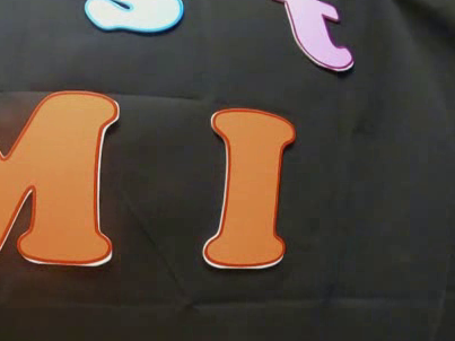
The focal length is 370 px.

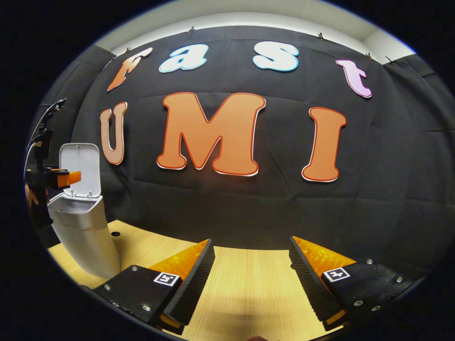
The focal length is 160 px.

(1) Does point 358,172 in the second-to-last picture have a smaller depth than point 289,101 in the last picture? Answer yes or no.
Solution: No
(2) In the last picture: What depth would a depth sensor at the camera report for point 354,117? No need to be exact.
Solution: 40 cm
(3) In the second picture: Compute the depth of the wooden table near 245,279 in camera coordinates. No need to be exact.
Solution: 36 cm
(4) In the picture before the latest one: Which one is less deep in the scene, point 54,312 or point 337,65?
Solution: Point 54,312
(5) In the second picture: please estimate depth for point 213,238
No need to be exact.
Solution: 55 cm
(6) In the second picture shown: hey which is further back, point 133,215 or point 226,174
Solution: Point 133,215
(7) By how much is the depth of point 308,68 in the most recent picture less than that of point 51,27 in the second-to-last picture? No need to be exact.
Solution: 15 cm
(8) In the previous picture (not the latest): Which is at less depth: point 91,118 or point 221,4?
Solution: Point 91,118
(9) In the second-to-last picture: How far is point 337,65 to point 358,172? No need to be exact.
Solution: 25 cm
